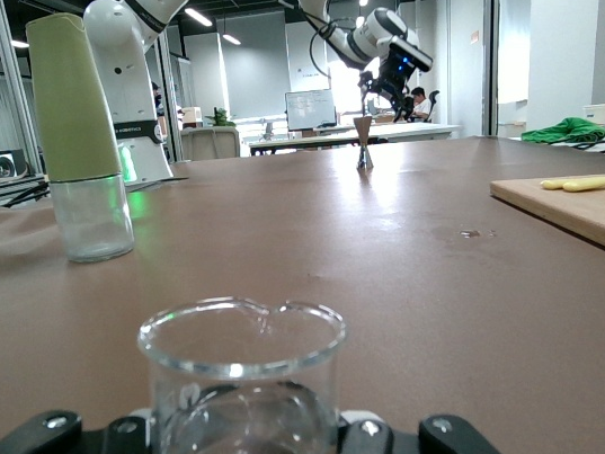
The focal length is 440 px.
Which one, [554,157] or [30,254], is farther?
[554,157]

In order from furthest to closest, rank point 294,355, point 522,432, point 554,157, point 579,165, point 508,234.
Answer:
point 554,157, point 579,165, point 508,234, point 294,355, point 522,432

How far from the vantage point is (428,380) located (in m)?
0.199

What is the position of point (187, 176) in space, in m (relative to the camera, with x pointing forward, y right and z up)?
(1.150, -0.305, 0.134)

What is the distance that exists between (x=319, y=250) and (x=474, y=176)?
0.454 metres

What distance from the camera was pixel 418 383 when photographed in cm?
19.7

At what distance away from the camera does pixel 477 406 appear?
0.179 metres

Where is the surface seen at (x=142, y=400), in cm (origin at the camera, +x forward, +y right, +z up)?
(19.8, -7.4, -8.1)

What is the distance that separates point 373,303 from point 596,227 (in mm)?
210

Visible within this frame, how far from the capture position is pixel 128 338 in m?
0.262

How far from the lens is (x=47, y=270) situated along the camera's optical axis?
414mm

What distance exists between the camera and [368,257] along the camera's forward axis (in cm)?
37.6

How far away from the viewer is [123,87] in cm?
93.6

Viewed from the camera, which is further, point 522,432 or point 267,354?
point 267,354

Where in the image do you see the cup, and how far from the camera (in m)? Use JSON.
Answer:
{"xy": [241, 386], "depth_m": 0.136}

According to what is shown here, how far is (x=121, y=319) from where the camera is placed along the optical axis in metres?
0.291

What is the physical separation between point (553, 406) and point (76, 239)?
41.7 cm

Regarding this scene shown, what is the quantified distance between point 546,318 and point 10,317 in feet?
1.165
